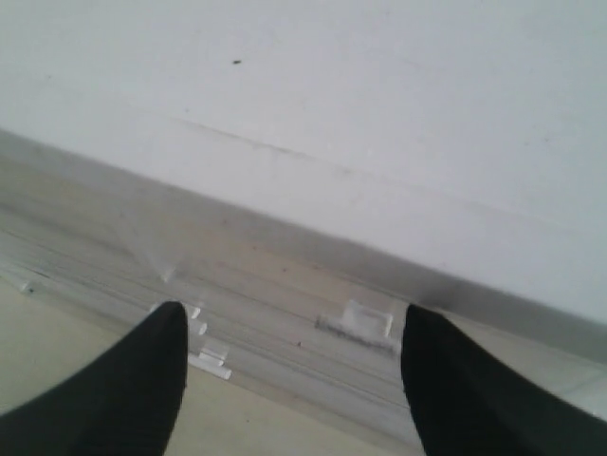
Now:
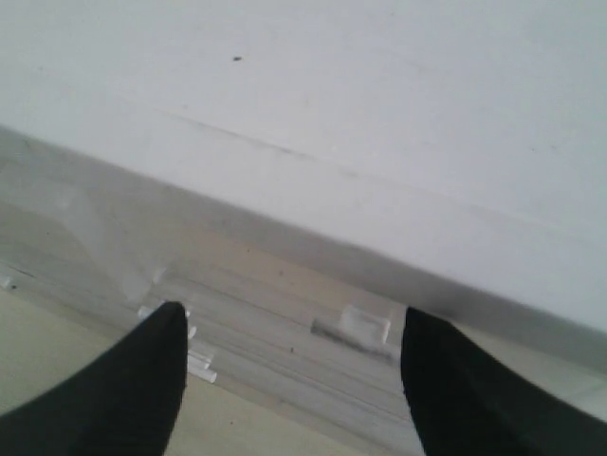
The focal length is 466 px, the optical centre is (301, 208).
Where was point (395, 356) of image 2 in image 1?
[397, 351]
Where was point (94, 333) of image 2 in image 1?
[110, 333]
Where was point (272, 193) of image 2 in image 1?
[270, 192]
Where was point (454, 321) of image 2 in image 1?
[449, 314]
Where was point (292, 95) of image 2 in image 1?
[289, 96]
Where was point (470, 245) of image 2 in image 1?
[463, 238]
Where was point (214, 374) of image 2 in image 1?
[229, 371]
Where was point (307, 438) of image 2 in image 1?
[321, 433]
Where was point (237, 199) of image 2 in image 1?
[236, 198]
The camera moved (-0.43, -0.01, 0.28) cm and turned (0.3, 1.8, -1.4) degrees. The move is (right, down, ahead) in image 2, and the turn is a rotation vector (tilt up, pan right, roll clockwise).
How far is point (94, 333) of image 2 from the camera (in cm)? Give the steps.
In image 1: (110, 333)
Lens distortion: small
Corrected for the turn = (110, 333) rotated by (-0.3, -1.8, 1.4) degrees = (89, 332)
Disparity in x = 89 - 94 = -5 px, too small to triangulate
Depth ≈ 33.8 cm
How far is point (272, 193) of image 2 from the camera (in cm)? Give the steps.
In image 1: (270, 192)
Lens distortion: small
Corrected for the turn = (270, 192) rotated by (-0.3, -1.8, 1.4) degrees = (256, 193)
Disparity in x = 256 - 272 = -16 px
Pixels from centre = 256 - 301 = -45 px
Depth = (focal length · move right - pixels from centre · move ahead) / disparity = (466 · (-0.43) - (-45) · 0.28) / (-16) = (-200.38 - (-12.6)) / (-16) = -187.78 / (-16) = 11.7 cm
